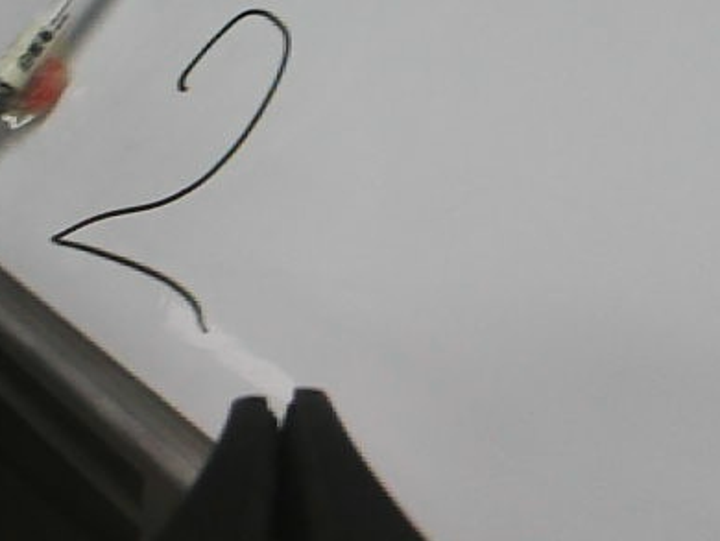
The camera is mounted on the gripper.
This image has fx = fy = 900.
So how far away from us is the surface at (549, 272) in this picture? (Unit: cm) ~29.2 centimeters
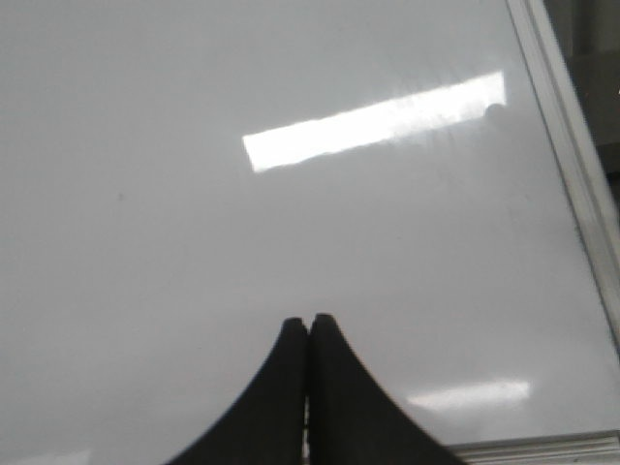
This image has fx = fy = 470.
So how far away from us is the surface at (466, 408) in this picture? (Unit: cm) ~22.1 centimeters
